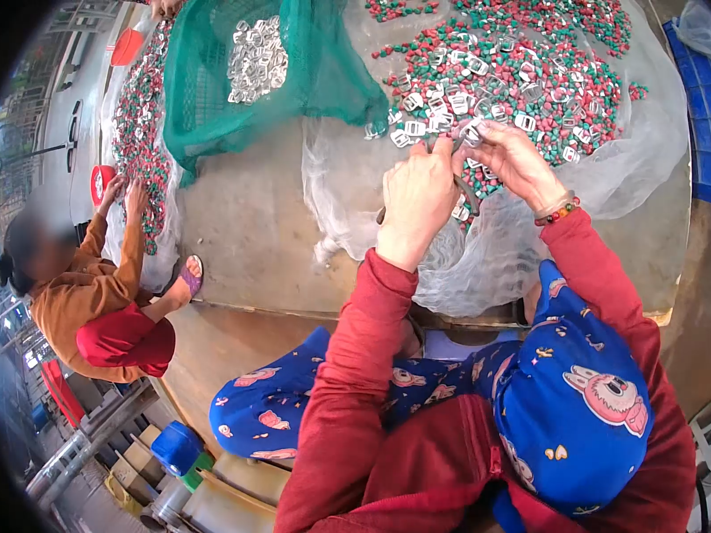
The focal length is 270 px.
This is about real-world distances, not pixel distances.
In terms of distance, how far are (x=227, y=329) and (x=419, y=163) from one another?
1.011 meters

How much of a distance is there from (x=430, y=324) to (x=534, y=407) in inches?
17.85

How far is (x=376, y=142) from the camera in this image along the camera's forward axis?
497mm

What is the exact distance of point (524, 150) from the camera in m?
0.245

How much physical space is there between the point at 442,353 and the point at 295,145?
0.547 m

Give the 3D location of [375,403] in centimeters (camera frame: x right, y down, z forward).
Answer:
(2.2, 16.5, 29.9)

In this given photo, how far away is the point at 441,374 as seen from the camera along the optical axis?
0.419 metres

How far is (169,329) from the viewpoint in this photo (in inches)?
30.23

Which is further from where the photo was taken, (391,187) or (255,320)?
(255,320)

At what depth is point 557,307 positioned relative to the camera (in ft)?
0.829

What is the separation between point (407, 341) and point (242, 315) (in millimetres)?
658

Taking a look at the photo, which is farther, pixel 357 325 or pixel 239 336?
pixel 239 336

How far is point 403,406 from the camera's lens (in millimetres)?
380

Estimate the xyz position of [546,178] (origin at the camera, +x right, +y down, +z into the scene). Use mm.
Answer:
(212, -102, 241)

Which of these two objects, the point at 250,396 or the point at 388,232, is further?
the point at 250,396

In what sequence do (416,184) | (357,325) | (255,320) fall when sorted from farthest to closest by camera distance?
(255,320) > (357,325) > (416,184)

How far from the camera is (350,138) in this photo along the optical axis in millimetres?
509

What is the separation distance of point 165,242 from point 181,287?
0.488 ft

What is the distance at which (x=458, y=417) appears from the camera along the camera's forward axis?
0.222m

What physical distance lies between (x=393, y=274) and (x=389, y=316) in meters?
0.045

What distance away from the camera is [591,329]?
16.4 cm

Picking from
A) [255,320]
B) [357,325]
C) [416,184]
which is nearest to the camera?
[416,184]

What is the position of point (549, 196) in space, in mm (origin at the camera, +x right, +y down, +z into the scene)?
(220, -83, 247)
